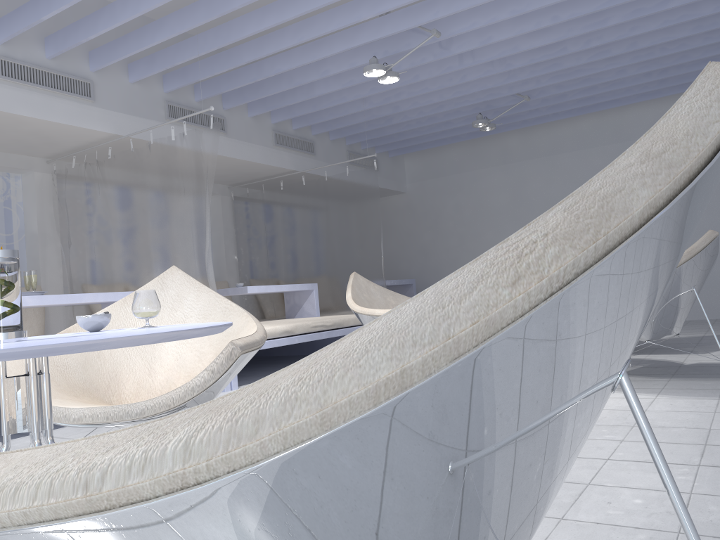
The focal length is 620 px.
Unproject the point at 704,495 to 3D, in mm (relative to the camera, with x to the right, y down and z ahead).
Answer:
(862, 563, 1559)

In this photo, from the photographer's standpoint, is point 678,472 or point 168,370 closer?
point 678,472

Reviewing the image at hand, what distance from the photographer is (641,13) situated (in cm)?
460

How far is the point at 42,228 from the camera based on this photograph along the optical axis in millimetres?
5362

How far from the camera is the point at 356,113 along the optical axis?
267 inches

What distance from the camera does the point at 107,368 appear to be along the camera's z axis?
7.57 ft

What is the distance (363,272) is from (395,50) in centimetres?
225

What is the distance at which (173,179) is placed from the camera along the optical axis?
4.64 meters

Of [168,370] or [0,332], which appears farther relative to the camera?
[168,370]

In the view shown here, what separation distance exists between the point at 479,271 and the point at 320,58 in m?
4.80

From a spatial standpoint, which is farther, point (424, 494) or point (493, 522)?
point (493, 522)

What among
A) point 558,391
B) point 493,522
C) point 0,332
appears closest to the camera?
point 558,391

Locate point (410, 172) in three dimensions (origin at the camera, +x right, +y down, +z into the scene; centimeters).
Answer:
(73, -139, 891)

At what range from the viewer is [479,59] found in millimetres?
5276

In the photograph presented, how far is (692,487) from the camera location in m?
1.62

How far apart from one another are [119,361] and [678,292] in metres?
2.66

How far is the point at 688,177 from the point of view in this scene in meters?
0.48

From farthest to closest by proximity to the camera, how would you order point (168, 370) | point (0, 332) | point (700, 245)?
point (700, 245)
point (168, 370)
point (0, 332)

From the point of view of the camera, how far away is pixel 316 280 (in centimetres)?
665

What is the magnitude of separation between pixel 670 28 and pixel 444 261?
4.21m

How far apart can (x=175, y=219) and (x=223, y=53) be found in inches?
56.2

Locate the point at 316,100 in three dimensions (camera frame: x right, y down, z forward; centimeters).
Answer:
(-44, -168, 621)

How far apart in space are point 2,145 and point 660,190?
217 inches
